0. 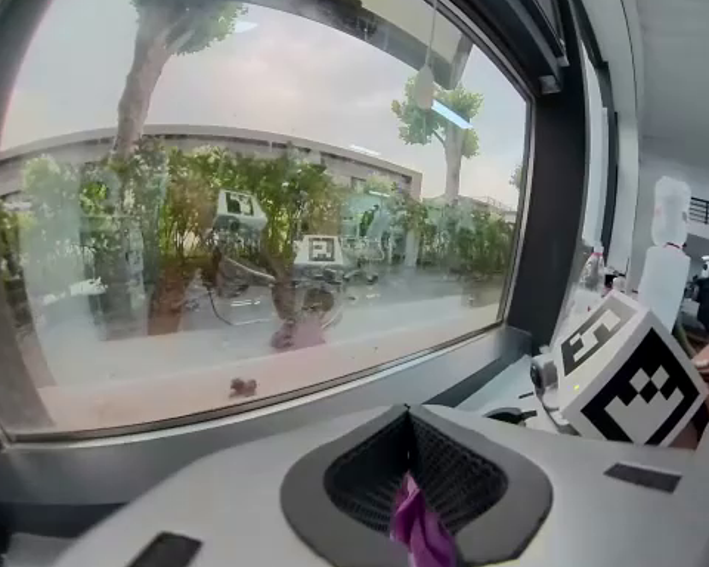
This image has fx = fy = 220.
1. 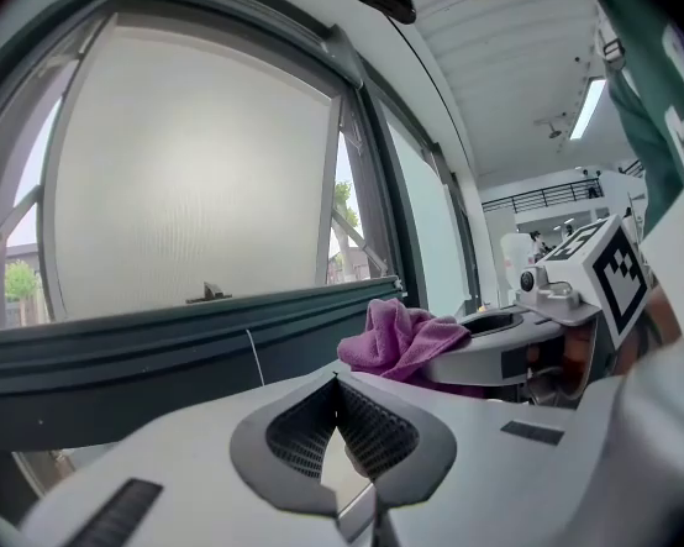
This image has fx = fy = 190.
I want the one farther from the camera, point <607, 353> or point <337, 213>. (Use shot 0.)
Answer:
point <337, 213>
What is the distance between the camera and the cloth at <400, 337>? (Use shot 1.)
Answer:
12.5cm
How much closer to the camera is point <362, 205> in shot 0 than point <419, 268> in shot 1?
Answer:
26.6cm
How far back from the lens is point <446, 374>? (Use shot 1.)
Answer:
10.4cm
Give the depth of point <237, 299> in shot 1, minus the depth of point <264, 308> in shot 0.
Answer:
-3.8cm
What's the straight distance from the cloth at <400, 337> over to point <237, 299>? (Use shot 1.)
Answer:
17.7cm
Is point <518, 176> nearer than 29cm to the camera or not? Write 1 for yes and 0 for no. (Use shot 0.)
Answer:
0
